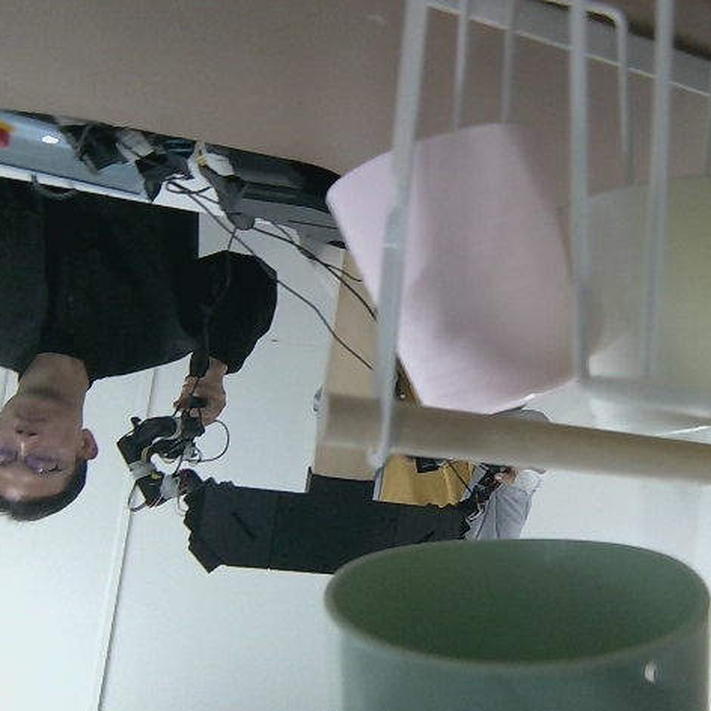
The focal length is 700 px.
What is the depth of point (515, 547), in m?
0.169
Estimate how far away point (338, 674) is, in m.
0.136
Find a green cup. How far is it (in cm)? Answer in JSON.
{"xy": [461, 630], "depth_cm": 16.7}
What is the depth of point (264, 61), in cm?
35.7
